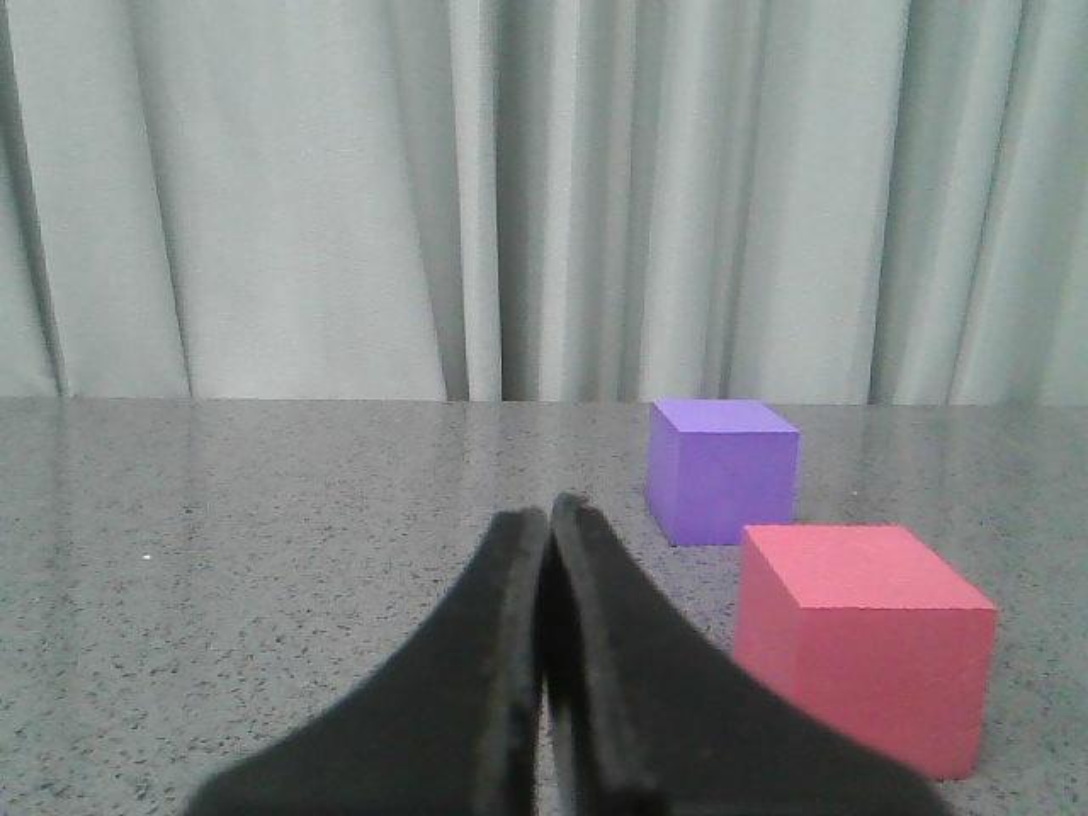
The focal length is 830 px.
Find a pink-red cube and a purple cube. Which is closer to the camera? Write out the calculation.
Pink-red cube: at (859, 624), depth ≈ 24.5 cm
Purple cube: at (723, 454), depth ≈ 40.9 cm
Comparison: 24.5 < 40.9
Answer: pink-red cube
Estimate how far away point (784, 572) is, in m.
0.264
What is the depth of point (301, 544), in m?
0.407
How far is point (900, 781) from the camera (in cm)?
5.8
